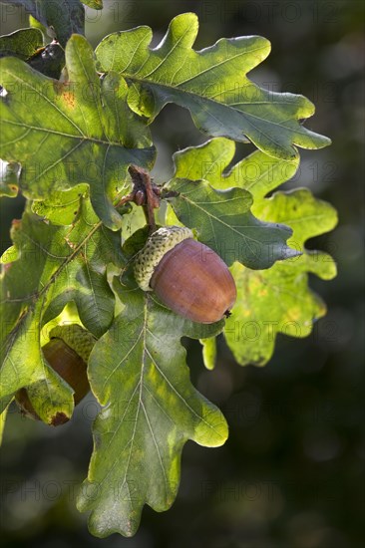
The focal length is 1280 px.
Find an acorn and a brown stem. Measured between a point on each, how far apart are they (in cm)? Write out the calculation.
Acorn: at (65, 365), depth ≈ 32.7 cm
Brown stem: at (146, 190), depth ≈ 31.1 cm
Gap in the image plane ≈ 4.9 cm
Depth gap = 32.7 − 31.1 = 1.6 cm
Straight-line distance = √(gap in the image plane² + depth gap²) = √(4.9² + 1.6²) = 5.2 cm
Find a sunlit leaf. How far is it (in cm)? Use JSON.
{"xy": [144, 413], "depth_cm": 31.8}
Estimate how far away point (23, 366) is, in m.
0.290
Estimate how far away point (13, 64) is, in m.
0.279
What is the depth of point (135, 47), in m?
0.312
